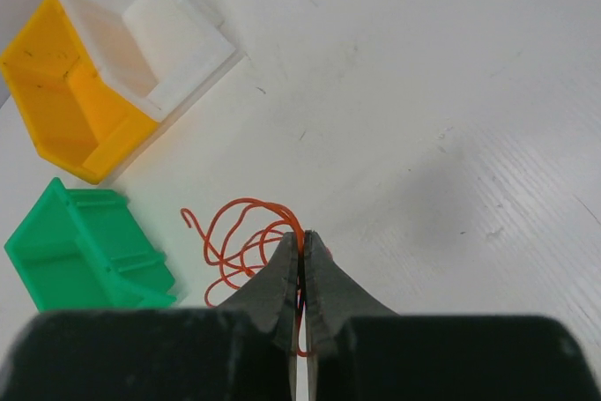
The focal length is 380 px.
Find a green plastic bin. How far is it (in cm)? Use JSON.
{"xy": [108, 268], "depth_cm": 37.6}
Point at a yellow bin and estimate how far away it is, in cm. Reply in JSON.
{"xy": [88, 127], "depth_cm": 49.8}
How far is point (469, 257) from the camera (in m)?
0.324
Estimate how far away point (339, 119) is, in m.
0.370
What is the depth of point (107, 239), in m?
0.402
